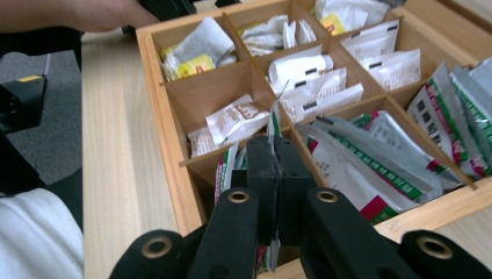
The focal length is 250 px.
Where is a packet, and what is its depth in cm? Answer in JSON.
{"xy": [234, 123], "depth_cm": 17.9}
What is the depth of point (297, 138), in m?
0.150
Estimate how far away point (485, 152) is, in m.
0.131
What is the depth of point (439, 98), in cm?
15.6
